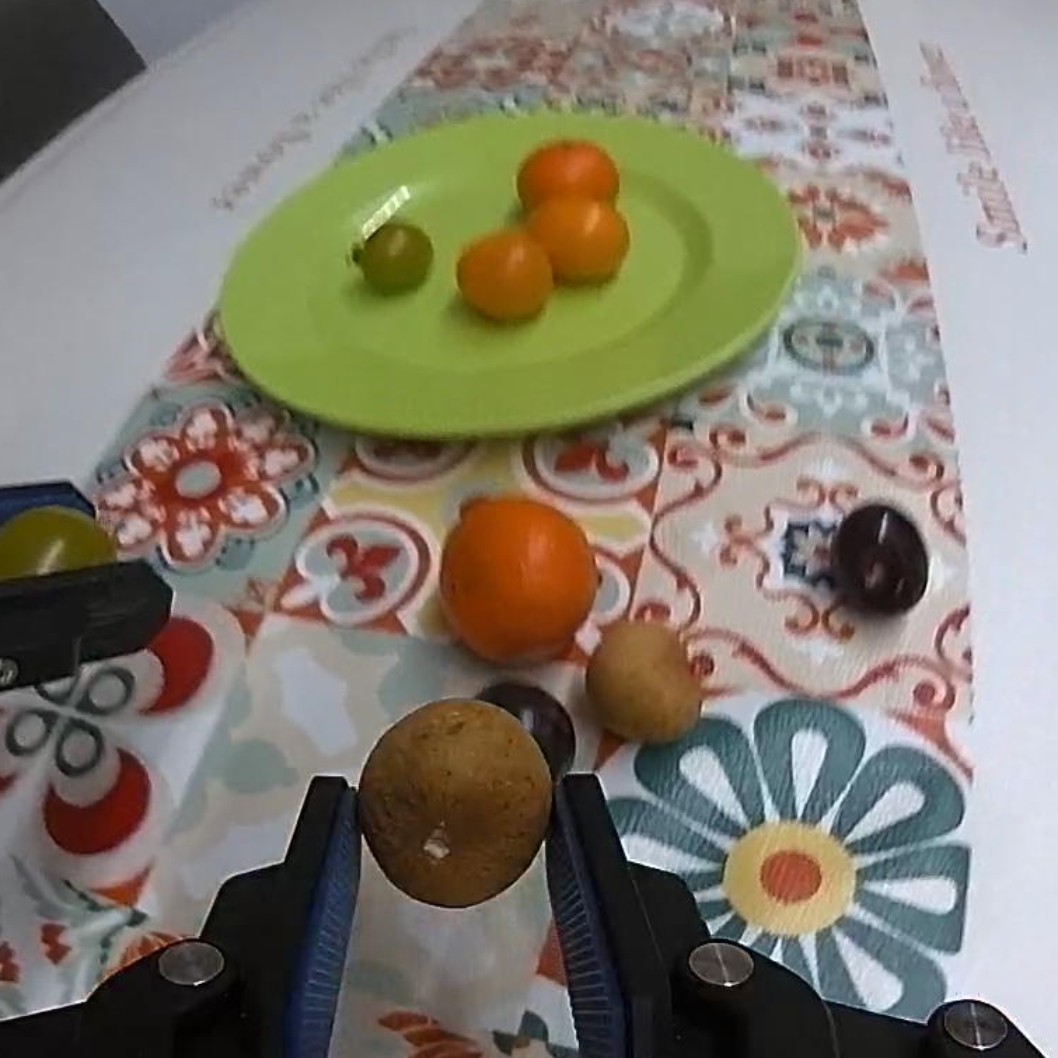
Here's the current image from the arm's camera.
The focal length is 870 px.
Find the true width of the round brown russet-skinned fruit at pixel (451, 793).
roughly 2.8 centimeters
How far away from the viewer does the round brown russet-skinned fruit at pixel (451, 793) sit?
Roughly 11.0 centimeters from the viewpoint.
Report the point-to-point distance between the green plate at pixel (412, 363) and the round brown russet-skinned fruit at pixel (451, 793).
Around 20.7 centimeters.
